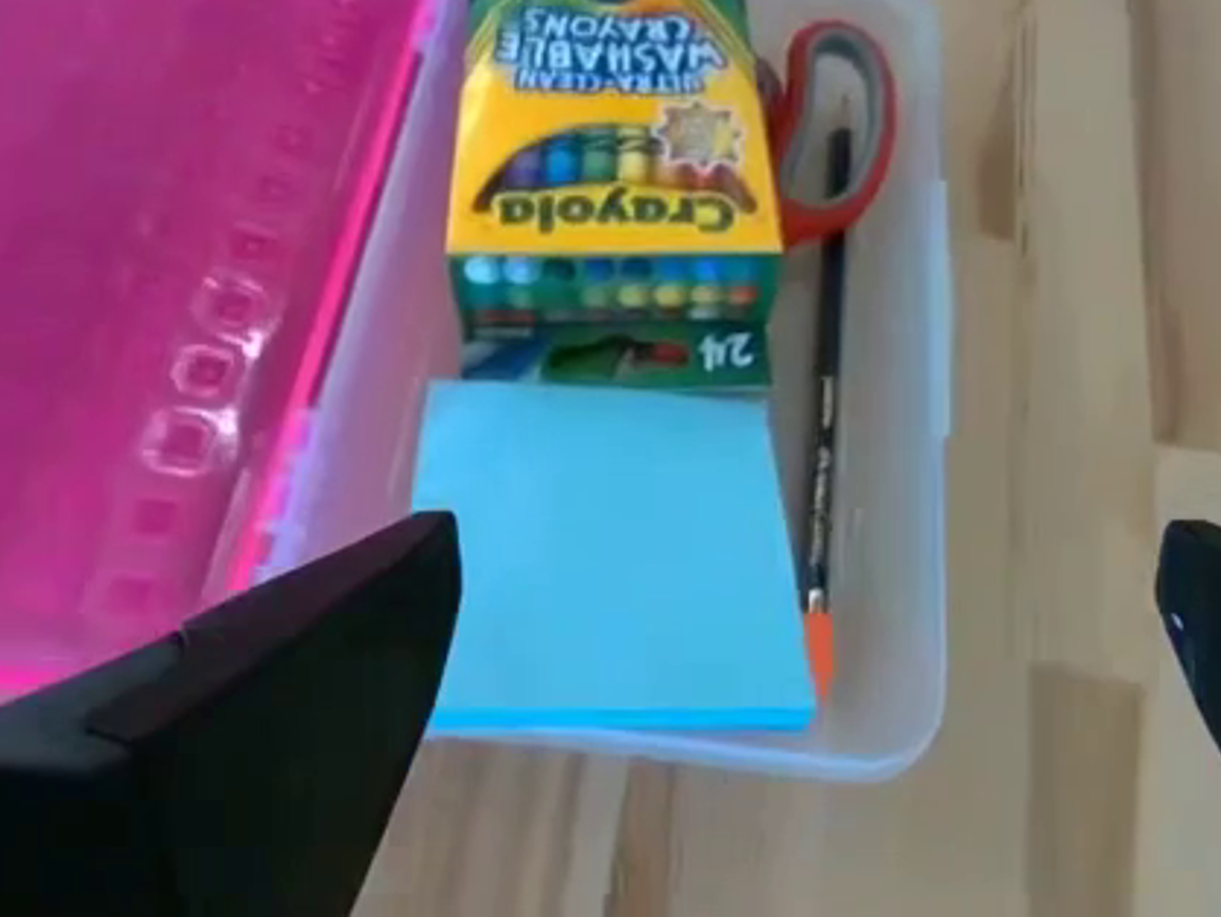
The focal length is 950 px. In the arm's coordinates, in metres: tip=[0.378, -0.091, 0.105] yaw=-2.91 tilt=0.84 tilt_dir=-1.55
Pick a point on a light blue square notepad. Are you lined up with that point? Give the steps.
Light blue square notepad: pixel (600, 553)
Going straight down, the gripper lands at: (716, 678)
Error right in the image: about -0.022 m
Error up in the image: about 0.025 m
Image right, in the arm's axes = (cos(yaw), sin(yaw)) = (cos(-2.91), sin(-2.91)) = (-0.973, -0.230)
Image up, in the arm's axes = (-sin(yaw), cos(yaw)) = (0.230, -0.973)
Move = error right * image right + error up * image up = -0.022 * (-0.973, -0.230) + 0.025 * (0.230, -0.973) = (0.027, -0.019) m
New position = tip + move = (0.378, -0.091) + (0.027, -0.019) = (0.405, -0.110) m
Length of the move = sqrt(0.027^2 + (-0.019)^2) = 0.033 m
Lined up (within 0.02 m)? 0.033 >= 0.02, so no
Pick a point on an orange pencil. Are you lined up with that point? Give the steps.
Orange pencil: pixel (819, 462)
Going straight down, the gripper lands at: (716, 678)
Error right in the image: about 0.032 m
Error up in the image: about 0.061 m
Image right, in the arm's axes = (cos(yaw), sin(yaw)) = (cos(-2.91), sin(-2.91)) = (-0.973, -0.230)
Image up, in the arm's axes = (-sin(yaw), cos(yaw)) = (0.230, -0.973)
Move = error right * image right + error up * image up = 0.032 * (-0.973, -0.230) + 0.061 * (0.230, -0.973) = (-0.017, -0.067) m
New position = tip + move = (0.378, -0.091) + (-0.017, -0.067) = (0.361, -0.158) m
Length of the move = sqrt((-0.017)^2 + (-0.067)^2) = 0.069 m
Lined up (within 0.02 m)? 0.069 >= 0.02, so no
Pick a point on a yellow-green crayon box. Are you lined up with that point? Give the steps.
Yellow-green crayon box: pixel (614, 159)
Going straight down, the gripper lands at: (716, 678)
Error right in the image: about -0.027 m
Error up in the image: about 0.108 m
Image right, in the arm's axes = (cos(yaw), sin(yaw)) = (cos(-2.91), sin(-2.91)) = (-0.973, -0.230)
Image up, in the arm's axes = (-sin(yaw), cos(yaw)) = (0.230, -0.973)
Move = error right * image right + error up * image up = -0.027 * (-0.973, -0.230) + 0.108 * (0.230, -0.973) = (0.051, -0.099) m
New position = tip + move = (0.378, -0.091) + (0.051, -0.099) = (0.429, -0.190) m
Length of the move = sqrt(0.051^2 + (-0.099)^2) = 0.111 m
Lined up (within 0.02 m)? 0.111 >= 0.02, so no
